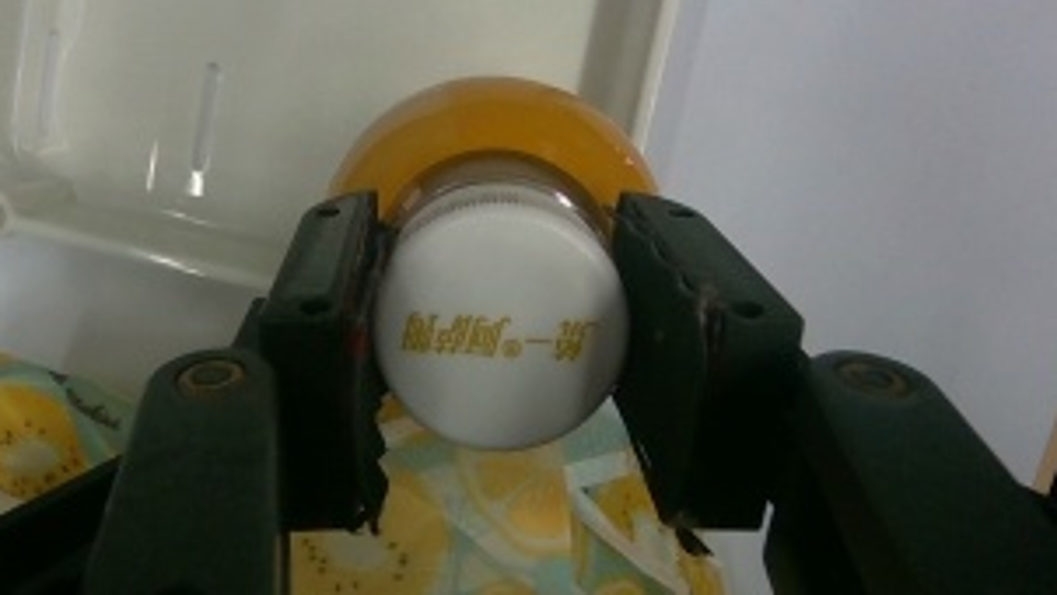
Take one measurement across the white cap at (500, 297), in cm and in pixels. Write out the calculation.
Real size ≈ 3.2 cm
Edge pixels: (500, 187), (500, 446)
Apparent size = 446 - 187 = 259 px
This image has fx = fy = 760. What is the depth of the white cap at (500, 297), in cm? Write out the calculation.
Distance from the camera = focal length * real size / apparent size = 760 * 3.2 / 259 = 9.4 cm
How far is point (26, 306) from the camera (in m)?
0.27
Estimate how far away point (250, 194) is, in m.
0.25
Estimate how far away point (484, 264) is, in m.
0.09
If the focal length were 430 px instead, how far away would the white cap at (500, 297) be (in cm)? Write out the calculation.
Distance from the camera = focal length * real size / apparent size = 430 * 3.2 / 259 = 5.3 cm
